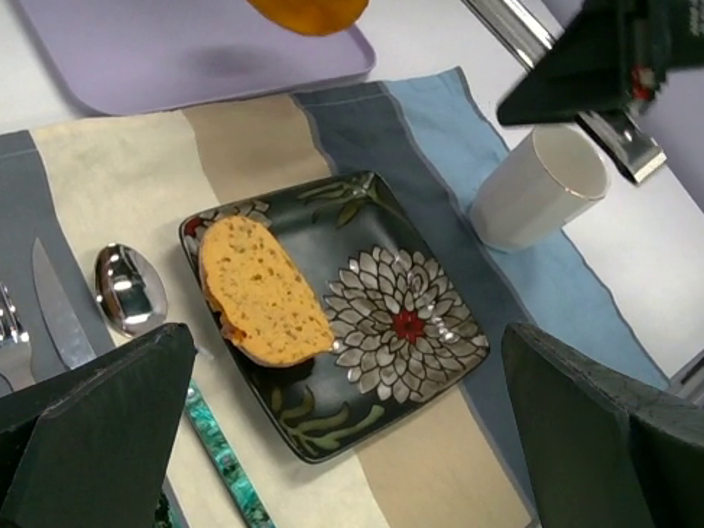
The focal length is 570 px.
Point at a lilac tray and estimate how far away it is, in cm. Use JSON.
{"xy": [136, 10], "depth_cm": 49.2}
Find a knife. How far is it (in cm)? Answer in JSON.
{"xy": [75, 350], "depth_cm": 34.0}
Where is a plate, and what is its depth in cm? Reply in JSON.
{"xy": [409, 336], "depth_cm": 44.4}
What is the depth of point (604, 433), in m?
0.085
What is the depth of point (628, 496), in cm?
7.8
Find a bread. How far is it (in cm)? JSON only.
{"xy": [273, 320], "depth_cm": 36.4}
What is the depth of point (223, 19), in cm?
53.2
